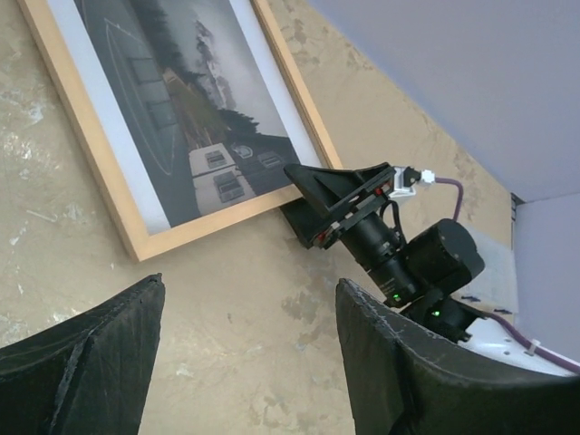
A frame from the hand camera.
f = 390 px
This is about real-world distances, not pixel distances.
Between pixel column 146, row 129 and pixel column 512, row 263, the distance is 76.8 centimetres.
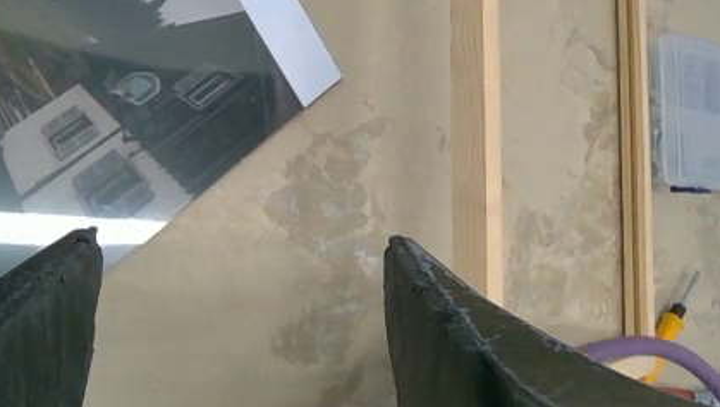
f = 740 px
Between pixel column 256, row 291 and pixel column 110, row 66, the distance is 15.7 centimetres.
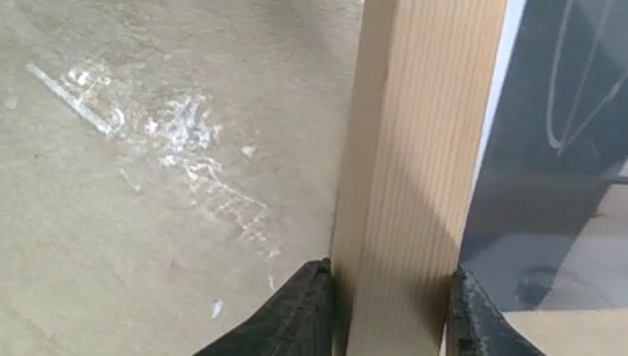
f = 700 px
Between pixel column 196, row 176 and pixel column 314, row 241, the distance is 4.3 centimetres.
